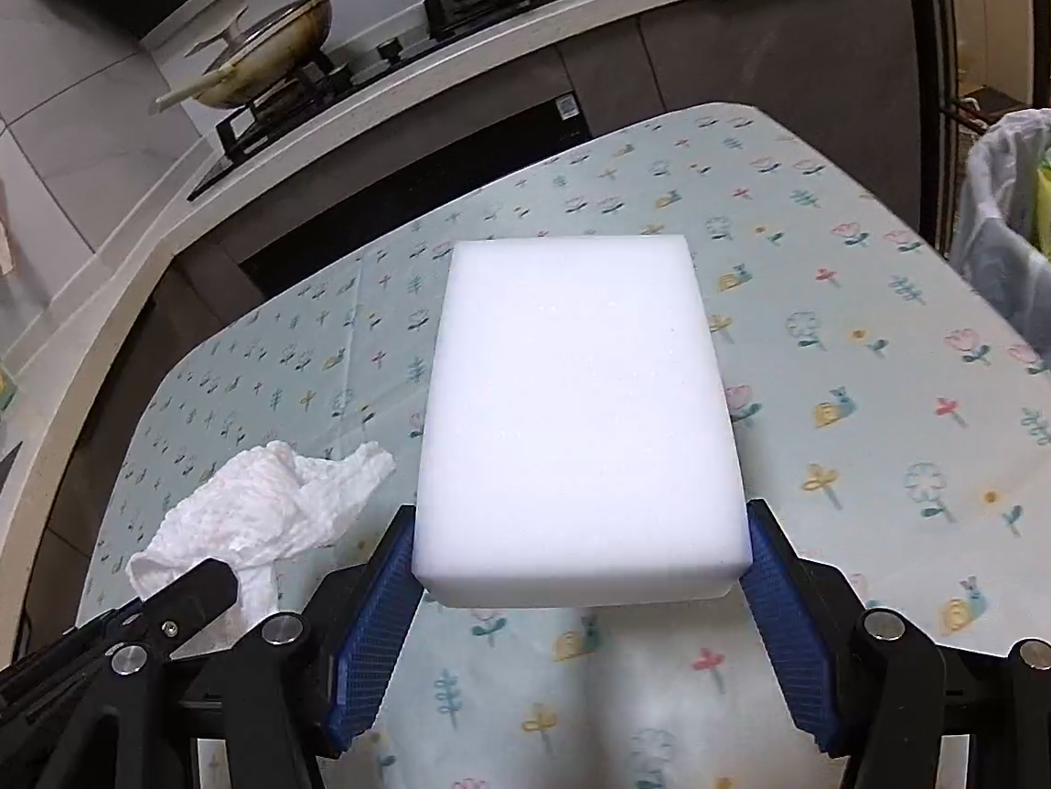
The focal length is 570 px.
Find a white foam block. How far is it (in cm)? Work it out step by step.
Location: (574, 400)
Endpoints: (424, 424), (729, 419)
Size in the image = √((729 − 424)² + (424 − 419)²) = 305 px
True size ≈ 6.8 cm
Depth = focal length × true size / size in the image = 570 × 6.8 / 305 = 12.7 cm
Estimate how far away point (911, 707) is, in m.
0.055
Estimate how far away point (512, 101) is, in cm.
73.1
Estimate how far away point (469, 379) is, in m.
0.130
